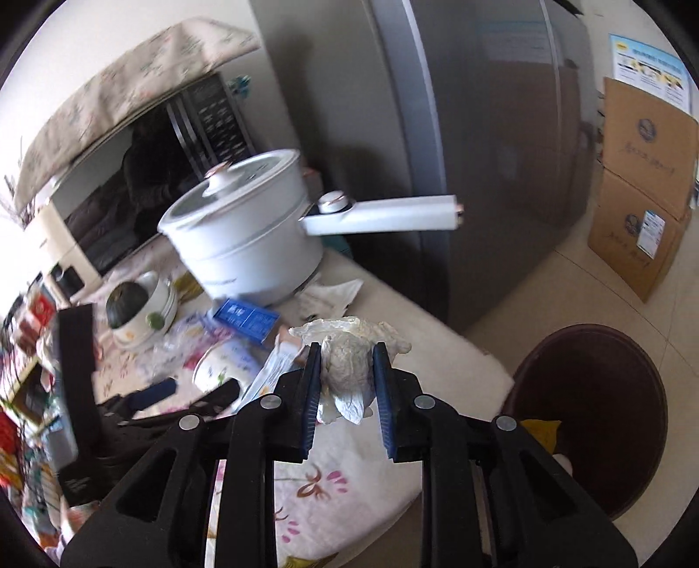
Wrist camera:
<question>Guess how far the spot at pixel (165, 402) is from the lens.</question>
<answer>30.4 cm</answer>
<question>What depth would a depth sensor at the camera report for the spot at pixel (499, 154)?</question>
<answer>34.0 cm</answer>
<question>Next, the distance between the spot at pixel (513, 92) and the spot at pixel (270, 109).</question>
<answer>67.6 cm</answer>
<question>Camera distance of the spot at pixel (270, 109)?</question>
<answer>67.3 cm</answer>
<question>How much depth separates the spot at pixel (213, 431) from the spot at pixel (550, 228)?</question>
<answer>50.9 cm</answer>
